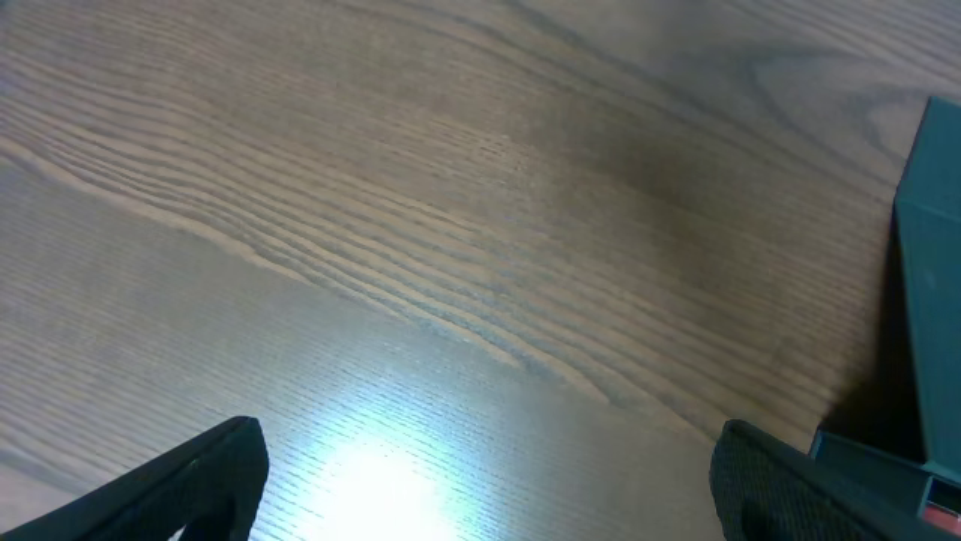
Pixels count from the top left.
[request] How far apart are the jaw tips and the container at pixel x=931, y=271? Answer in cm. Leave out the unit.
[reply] 34.9
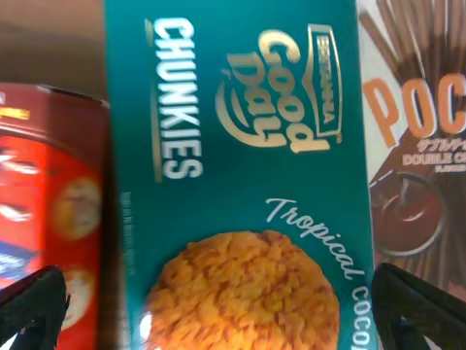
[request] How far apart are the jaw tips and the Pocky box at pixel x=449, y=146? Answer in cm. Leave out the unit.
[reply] 10.3
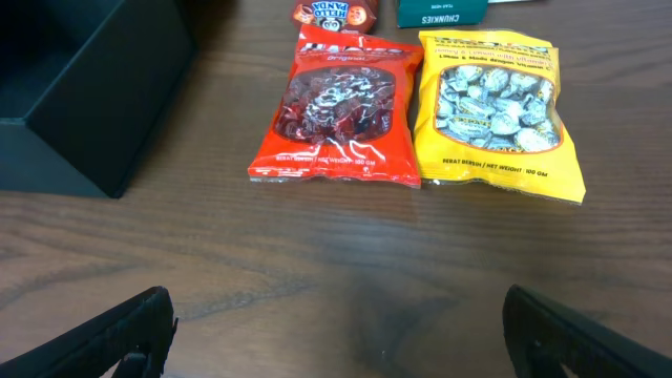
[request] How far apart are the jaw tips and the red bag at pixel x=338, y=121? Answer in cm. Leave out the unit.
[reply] 15.5
